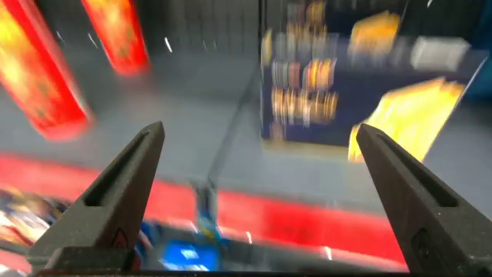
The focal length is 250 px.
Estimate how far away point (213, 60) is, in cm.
45.2
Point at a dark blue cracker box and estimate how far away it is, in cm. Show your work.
Position in the image: (395, 89)
Edges: (261, 94), (458, 101)
Size in the image = sqrt((458 - 261)^2 + (101 - 94)^2) = 197 px
True size ≈ 16.4 cm
Distance = focal length * true size / size in the image = 250 * 16.4 / 197 = 20.8 cm
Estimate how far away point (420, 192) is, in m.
0.079
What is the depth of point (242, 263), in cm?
58.3
